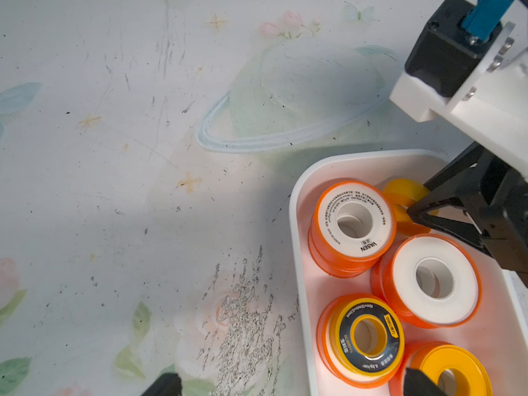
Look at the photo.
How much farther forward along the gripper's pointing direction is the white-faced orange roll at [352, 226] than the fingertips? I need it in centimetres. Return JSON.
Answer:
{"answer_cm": 16.1}
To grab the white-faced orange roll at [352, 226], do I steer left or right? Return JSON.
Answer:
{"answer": "right"}
